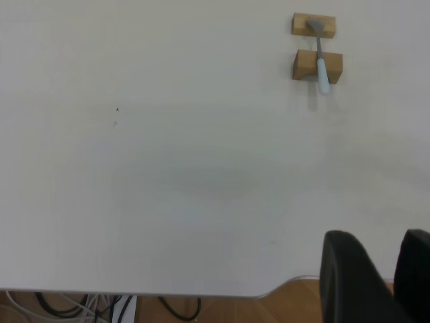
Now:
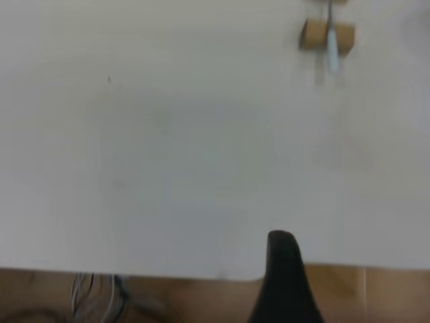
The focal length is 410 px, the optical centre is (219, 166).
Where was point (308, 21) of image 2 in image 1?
[299, 52]
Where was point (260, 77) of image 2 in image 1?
[257, 102]
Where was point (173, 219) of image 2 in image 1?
[177, 233]
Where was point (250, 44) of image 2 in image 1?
[246, 74]
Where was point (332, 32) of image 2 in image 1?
[322, 60]
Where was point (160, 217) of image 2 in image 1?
[164, 232]
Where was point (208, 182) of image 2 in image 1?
[211, 197]
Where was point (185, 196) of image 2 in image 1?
[189, 212]
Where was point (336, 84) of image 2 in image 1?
[328, 107]
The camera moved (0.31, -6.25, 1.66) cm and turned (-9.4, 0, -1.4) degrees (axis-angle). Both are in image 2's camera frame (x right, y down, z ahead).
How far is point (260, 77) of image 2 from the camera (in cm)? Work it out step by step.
Same point in image 1: (257, 102)
Lens distortion: small
Without the rotation = (257, 102) rotated by (9.4, 0, 1.4) degrees = (261, 32)
Shift in y = 32 - 77 = -45 px
Pixels from centre = 32 - 166 = -134 px
Depth = (focal length * move down - pixels from centre * move ahead) / shift = (410 * (-6.25) - (-134) * 1.66) / (-45) = (-2562.5 - (-222.44)) / (-45) = -2340.06 / (-45) = 52.0 cm
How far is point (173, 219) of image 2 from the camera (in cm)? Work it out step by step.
Same point in image 1: (177, 233)
Lens distortion: small
Without the rotation = (177, 233) rotated by (9.4, 0, 1.4) degrees = (177, 164)
Shift in y = 164 - 219 = -55 px
Pixels from centre = 164 - 166 = -2 px
Depth = (focal length * move down - pixels from centre * move ahead) / shift = (410 * (-6.25) - (-2) * 1.66) / (-55) = (-2562.5 - (-3.32)) / (-55) = -2559.18 / (-55) = 46.5 cm
